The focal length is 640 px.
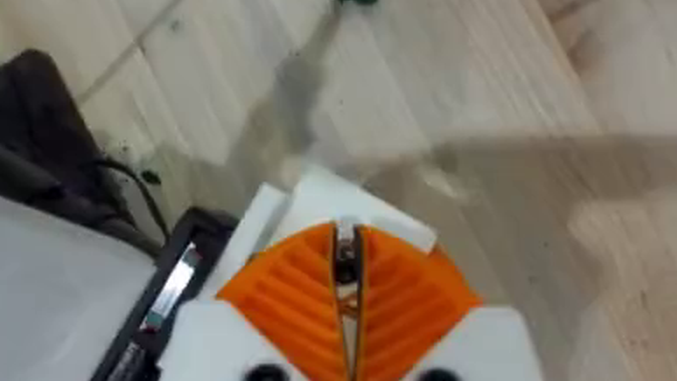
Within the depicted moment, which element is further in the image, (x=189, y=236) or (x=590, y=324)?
(x=590, y=324)

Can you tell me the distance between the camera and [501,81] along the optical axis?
0.374 meters

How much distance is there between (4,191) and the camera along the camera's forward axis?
239 millimetres

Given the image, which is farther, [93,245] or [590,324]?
[590,324]

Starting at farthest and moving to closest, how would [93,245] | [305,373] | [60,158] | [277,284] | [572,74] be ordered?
[60,158], [572,74], [93,245], [277,284], [305,373]

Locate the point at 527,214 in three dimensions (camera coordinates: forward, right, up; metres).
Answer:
(0.374, 0.110, -0.014)

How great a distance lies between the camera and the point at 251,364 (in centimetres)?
14.4

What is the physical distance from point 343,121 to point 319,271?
0.757 ft

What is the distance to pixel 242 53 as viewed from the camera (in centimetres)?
40.5

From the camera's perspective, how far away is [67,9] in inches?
16.88

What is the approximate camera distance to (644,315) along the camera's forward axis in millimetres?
364

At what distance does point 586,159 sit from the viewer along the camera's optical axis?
366mm

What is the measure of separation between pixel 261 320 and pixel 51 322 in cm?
7.3

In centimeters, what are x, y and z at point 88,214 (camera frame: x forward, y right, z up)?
(23.7, -9.3, -0.9)

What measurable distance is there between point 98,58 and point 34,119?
0.059 m

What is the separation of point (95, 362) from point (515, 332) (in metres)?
0.134

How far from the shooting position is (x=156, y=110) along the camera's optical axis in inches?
16.51

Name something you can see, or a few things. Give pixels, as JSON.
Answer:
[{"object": "thin dark screw", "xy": [343, 252]}]
